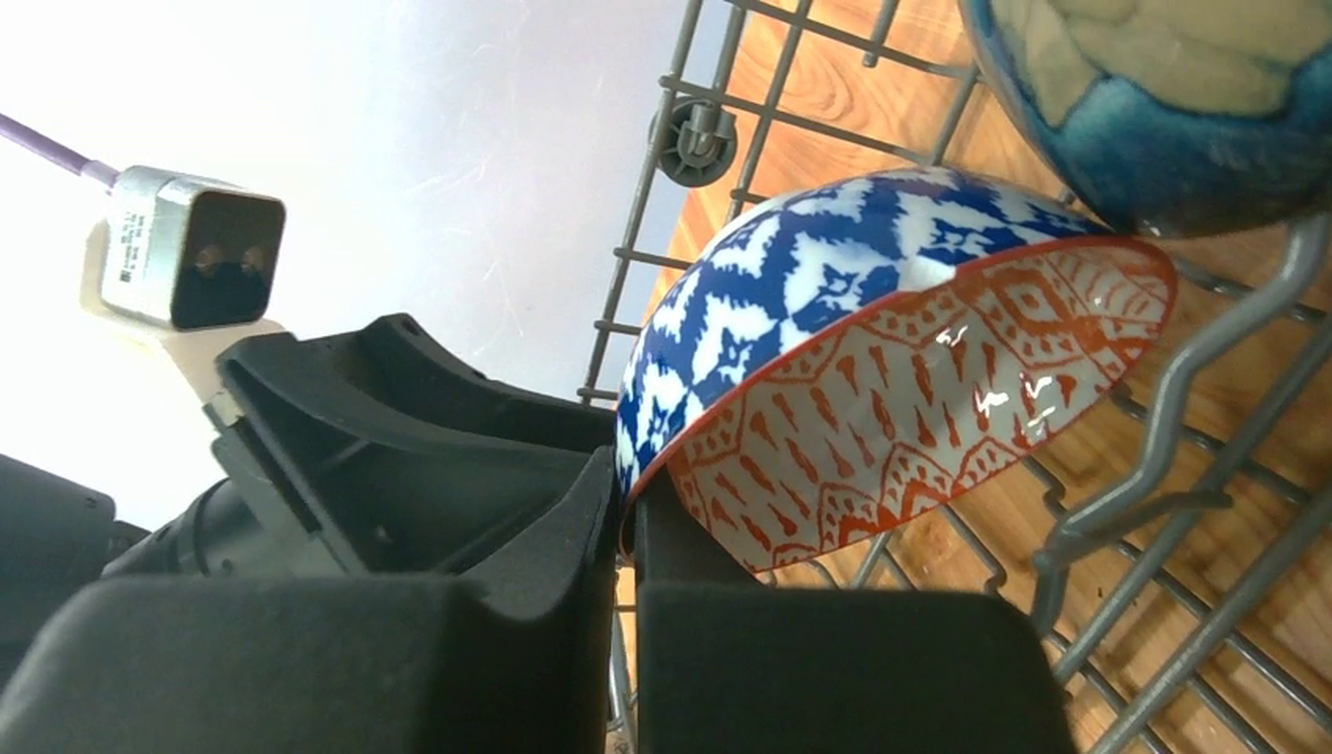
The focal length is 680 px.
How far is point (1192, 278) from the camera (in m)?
0.144
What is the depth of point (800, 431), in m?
0.166
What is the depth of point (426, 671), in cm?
3.2
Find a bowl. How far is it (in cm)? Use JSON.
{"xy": [991, 313], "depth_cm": 14.7}
